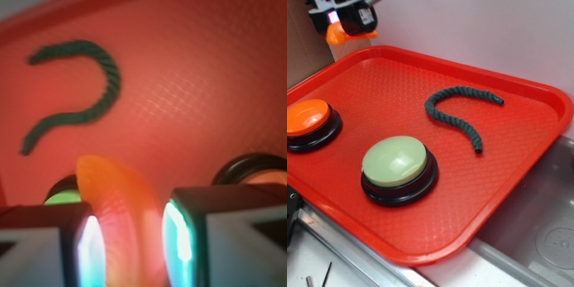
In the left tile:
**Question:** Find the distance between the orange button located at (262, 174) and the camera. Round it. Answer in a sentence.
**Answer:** The z-distance from the camera to the orange button located at (262, 174) is 0.15 metres.

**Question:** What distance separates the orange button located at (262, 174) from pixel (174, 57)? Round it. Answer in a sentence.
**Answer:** The direct distance between the orange button located at (262, 174) and pixel (174, 57) works out to 0.12 metres.

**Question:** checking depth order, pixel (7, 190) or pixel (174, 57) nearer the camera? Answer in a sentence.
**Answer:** In the comparison between pixel (7, 190) and pixel (174, 57), the closer to the camera is pixel (174, 57).

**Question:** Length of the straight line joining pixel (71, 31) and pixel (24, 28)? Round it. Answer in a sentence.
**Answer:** Pixel (24, 28) lies at a distance from pixel (71, 31) of about 0.05 metres.

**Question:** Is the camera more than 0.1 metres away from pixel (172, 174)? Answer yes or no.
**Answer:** Yes

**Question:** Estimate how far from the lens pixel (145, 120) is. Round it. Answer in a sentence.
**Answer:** The estimated depth of pixel (145, 120) from the camera is 0.19 metres.

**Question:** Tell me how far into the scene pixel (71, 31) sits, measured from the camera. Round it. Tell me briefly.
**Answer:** Along the camera's viewing axis, pixel (71, 31) is 0.19 metres out.

